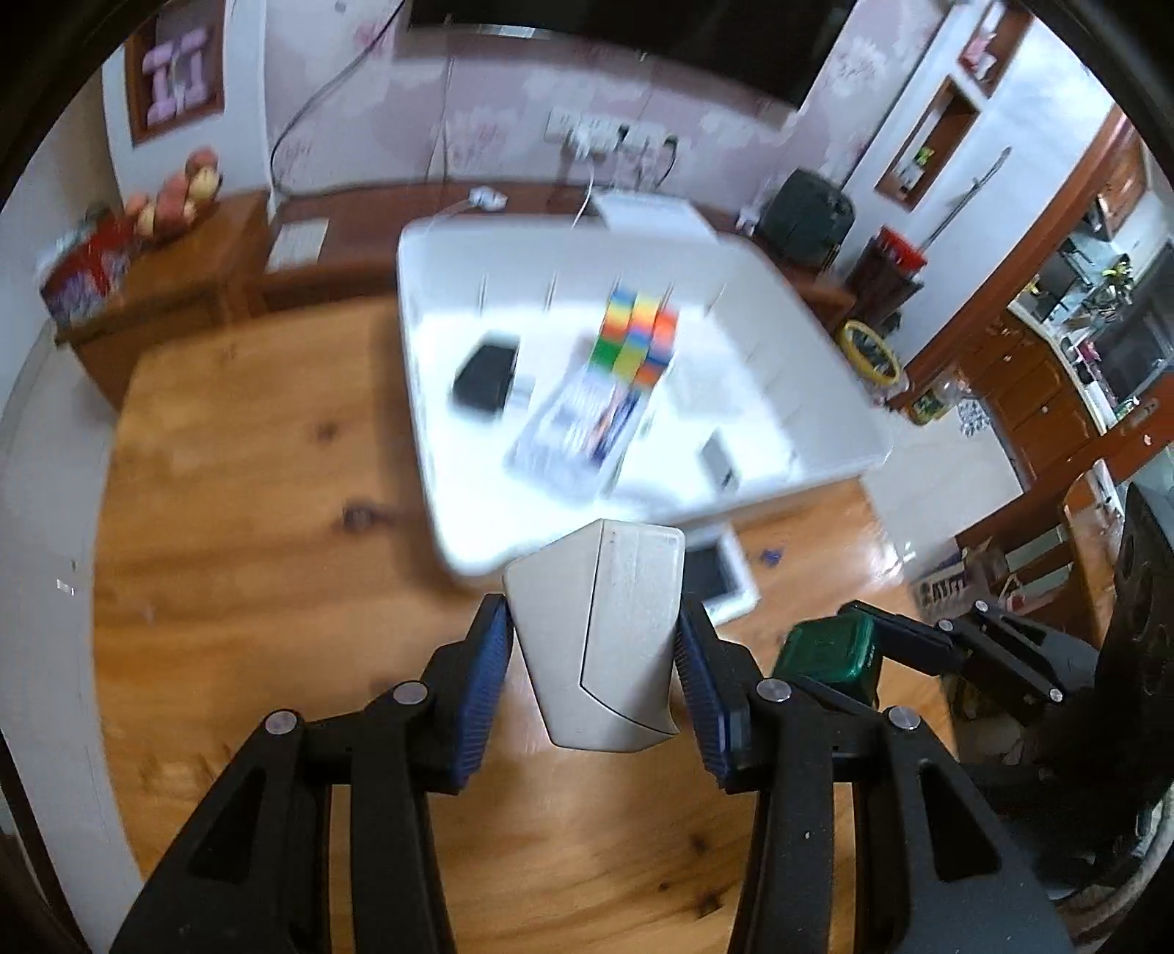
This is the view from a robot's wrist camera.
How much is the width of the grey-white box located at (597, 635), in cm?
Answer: 3.9 centimetres, roughly.
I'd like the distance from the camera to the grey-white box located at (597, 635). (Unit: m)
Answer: 0.105 metres from the camera.
